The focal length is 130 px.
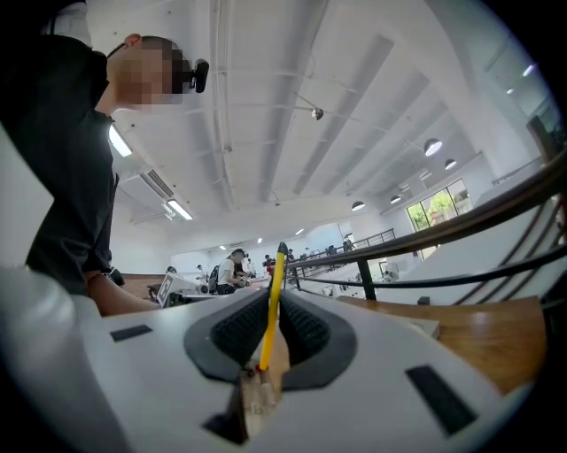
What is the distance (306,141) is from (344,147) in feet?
4.298

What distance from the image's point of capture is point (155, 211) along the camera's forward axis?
9.247 feet

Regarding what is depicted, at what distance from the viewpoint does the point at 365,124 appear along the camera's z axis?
8.853 ft

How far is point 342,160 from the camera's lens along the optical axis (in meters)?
4.069

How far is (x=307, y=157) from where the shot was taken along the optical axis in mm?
3854

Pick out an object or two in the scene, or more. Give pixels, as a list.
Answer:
- pencil [272, 295]

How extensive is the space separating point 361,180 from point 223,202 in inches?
227.24

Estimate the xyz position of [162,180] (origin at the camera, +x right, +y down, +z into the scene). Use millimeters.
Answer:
(-2134, -866, 1950)

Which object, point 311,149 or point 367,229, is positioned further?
point 367,229

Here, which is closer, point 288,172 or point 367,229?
point 288,172

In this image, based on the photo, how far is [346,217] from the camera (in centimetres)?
553.2

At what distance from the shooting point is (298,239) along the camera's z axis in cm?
551.4

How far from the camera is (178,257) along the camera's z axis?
4713 millimetres

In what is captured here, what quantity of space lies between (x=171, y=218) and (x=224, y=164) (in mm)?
2175

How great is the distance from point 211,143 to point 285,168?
236.7 centimetres

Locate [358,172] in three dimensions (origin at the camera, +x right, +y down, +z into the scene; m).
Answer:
(3.157, -2.157, 4.605)

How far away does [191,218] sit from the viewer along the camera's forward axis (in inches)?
149.43

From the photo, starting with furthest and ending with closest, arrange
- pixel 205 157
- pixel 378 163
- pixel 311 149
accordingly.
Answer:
1. pixel 378 163
2. pixel 311 149
3. pixel 205 157
